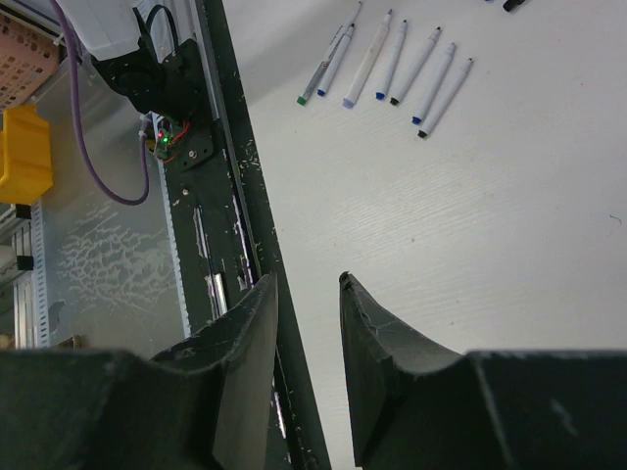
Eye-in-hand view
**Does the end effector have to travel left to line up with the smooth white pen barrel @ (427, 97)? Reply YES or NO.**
NO

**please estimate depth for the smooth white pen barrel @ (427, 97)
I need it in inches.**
14.7

